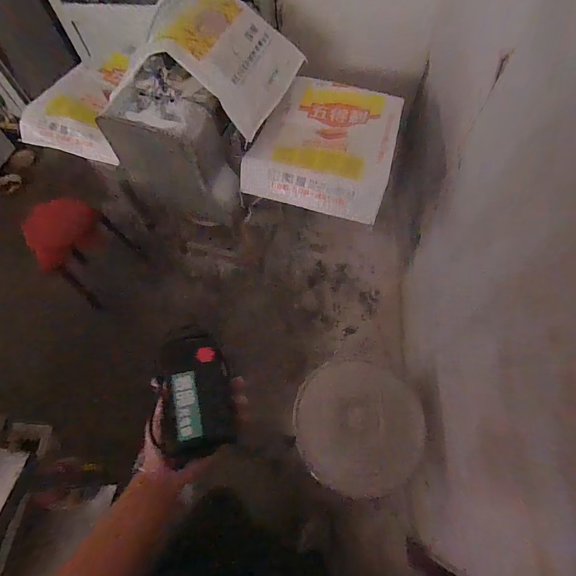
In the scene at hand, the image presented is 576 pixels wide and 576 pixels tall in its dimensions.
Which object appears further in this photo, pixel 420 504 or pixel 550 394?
pixel 420 504

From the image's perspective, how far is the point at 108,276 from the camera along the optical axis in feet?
5.151

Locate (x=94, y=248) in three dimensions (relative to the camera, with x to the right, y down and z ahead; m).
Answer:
(-0.880, -0.179, 1.478)

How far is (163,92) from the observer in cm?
95.1

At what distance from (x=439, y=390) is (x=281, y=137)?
102.2cm

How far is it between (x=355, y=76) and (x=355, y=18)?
0.223 metres

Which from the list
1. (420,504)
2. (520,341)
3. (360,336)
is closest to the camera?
(520,341)

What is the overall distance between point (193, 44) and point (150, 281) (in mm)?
1074

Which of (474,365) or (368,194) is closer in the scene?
(474,365)

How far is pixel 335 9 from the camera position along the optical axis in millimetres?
1449

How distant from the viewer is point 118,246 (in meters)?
1.548

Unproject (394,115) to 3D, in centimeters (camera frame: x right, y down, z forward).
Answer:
(39.0, -63.2, 118.5)

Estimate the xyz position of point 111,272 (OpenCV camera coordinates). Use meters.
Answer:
(-0.857, -0.077, 1.571)

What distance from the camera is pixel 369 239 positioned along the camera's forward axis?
165.1 centimetres

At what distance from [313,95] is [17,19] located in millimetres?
1617

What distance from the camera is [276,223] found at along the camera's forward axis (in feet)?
5.464

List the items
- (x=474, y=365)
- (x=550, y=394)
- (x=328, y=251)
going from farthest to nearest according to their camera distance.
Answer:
(x=328, y=251)
(x=474, y=365)
(x=550, y=394)

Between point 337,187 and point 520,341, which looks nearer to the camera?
point 520,341

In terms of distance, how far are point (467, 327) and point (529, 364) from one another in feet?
0.911

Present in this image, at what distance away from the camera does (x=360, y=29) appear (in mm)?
1469

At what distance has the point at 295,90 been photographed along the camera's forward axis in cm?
126.2

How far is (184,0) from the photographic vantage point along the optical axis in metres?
0.980

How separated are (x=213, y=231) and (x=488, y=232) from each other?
119.1 centimetres
